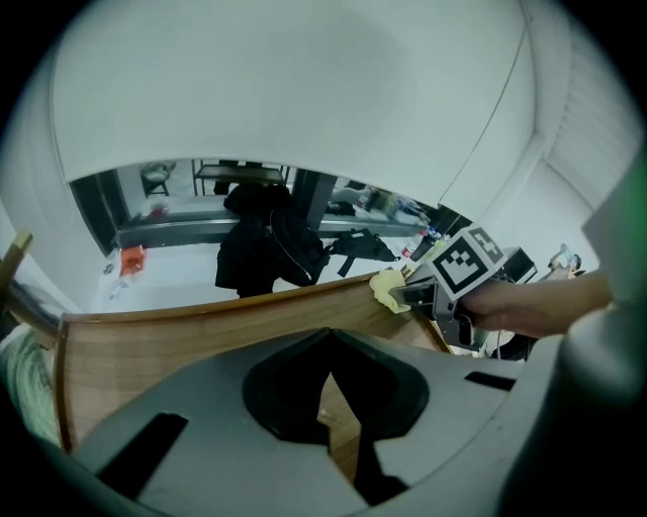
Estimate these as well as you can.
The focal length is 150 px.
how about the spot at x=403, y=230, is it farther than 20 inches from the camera yes
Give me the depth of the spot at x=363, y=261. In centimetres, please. Around 78.7 centimetres.
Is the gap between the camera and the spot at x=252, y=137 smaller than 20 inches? yes
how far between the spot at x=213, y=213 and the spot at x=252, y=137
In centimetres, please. ~46.6 centimetres
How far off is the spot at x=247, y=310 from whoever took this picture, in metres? Roughly 0.181 metres from the viewpoint.
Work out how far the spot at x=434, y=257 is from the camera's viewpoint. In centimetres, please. I'd estimate 17.8 centimetres.
